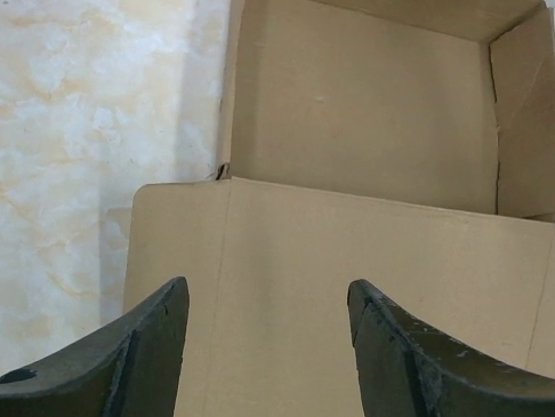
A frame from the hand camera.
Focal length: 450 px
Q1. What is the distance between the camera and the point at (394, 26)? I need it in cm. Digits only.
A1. 41.7

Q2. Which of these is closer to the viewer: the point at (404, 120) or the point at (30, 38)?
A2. point at (30, 38)

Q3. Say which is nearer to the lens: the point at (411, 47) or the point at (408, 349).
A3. point at (408, 349)

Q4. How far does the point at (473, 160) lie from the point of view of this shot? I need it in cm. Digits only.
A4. 40.7

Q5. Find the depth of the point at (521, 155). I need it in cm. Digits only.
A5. 38.9

